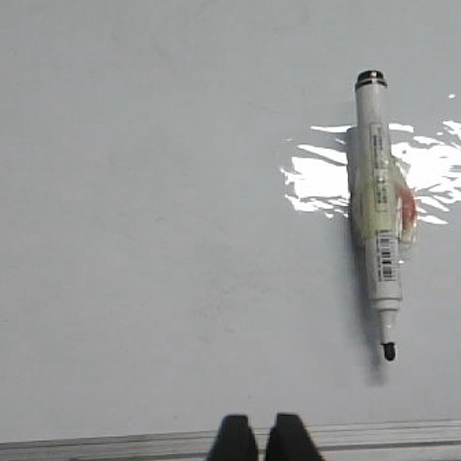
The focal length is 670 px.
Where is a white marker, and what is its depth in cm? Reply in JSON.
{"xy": [382, 199], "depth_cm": 30.8}
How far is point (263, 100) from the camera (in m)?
0.354
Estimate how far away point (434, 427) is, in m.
0.294
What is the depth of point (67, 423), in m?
0.296
